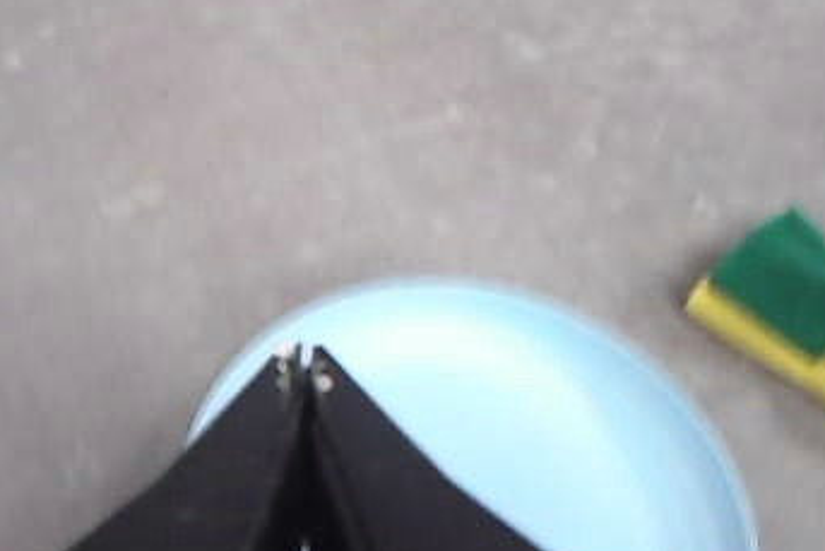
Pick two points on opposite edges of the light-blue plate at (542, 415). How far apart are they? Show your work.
Real size ≈ 19.3 cm
Edges: (266, 330), (748, 511)
Apparent size = sqrt((748 - 266)^2 + (511 - 330)^2) = 515 px
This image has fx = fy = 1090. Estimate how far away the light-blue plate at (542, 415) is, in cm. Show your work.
Distance = focal length * real size / apparent size = 1090 * 19.3 / 515 = 40.8 cm
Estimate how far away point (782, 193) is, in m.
0.551
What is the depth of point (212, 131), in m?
0.576
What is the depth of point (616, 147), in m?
0.574
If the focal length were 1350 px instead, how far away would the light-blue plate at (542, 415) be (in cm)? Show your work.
Distance = focal length * real size / apparent size = 1350 * 19.3 / 515 = 50.6 cm
